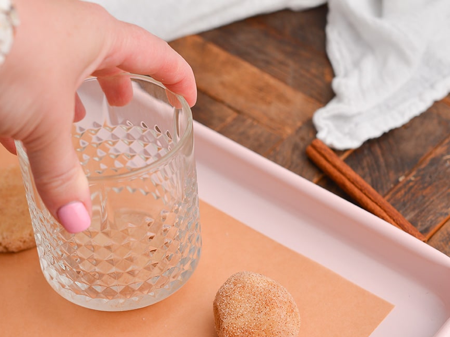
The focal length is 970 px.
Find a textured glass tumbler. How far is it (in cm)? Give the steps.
Pixel: (125, 202)
Edge pixels: (105, 309), (150, 78)
Apparent size = √((150 − 105)² + (309 − 78)²) = 235 px
Real size ≈ 10.2 cm
Distance from the camera = focal length × real size ÷ apparent size = 970 × 10.2 ÷ 235 = 42.1 cm
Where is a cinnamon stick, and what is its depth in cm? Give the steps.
Pixel: (358, 187)
Edge pixels: (309, 145), (424, 239)
Apparent size = √((424 − 309)² + (239 − 145)²) = 149 px
Real size ≈ 7.3 cm
Distance from the camera = focal length × real size ÷ apparent size = 970 × 7.3 ÷ 149 = 47.5 cm
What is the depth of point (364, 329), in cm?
41.1
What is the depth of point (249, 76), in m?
0.56
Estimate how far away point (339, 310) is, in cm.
41.8
